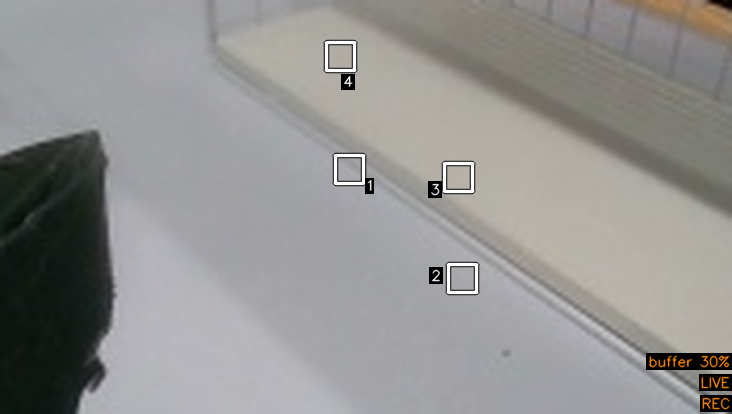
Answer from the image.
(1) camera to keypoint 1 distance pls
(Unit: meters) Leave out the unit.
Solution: 0.383
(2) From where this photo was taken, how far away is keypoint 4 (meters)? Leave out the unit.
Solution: 0.435
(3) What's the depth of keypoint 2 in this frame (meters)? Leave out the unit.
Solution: 0.330
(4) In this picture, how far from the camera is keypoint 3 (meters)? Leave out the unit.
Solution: 0.357
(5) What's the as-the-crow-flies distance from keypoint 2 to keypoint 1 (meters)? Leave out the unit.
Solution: 0.079
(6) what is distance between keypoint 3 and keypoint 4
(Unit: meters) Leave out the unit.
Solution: 0.110
